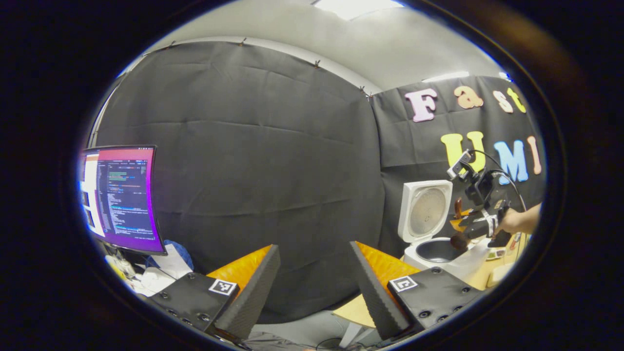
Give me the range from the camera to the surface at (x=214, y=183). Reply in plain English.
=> Measured from the camera, the surface at (x=214, y=183) is 48.3 centimetres away.
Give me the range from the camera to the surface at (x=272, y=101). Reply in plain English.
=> Measured from the camera, the surface at (x=272, y=101) is 64.4 centimetres away.
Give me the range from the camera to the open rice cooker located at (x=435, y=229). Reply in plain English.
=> Measured from the camera, the open rice cooker located at (x=435, y=229) is 45.2 centimetres away.
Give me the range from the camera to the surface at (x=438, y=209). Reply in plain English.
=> Measured from the camera, the surface at (x=438, y=209) is 44.5 centimetres away.
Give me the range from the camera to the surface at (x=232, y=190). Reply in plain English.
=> Measured from the camera, the surface at (x=232, y=190) is 52.6 centimetres away.
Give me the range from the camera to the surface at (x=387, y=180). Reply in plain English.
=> Measured from the camera, the surface at (x=387, y=180) is 110.3 centimetres away.
